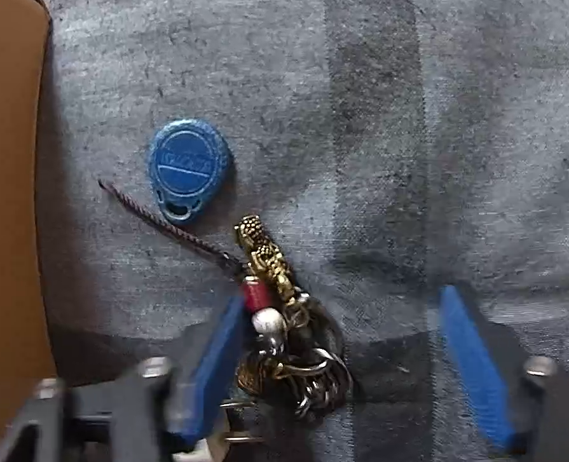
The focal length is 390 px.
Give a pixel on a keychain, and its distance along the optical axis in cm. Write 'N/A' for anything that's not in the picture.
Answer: <287, 339>, 11.5 cm
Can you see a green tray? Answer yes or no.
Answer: no
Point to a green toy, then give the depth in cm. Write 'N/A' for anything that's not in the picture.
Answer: N/A
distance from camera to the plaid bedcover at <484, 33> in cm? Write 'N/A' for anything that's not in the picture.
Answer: 9.5
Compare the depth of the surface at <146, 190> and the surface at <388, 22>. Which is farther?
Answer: surface at <146, 190>
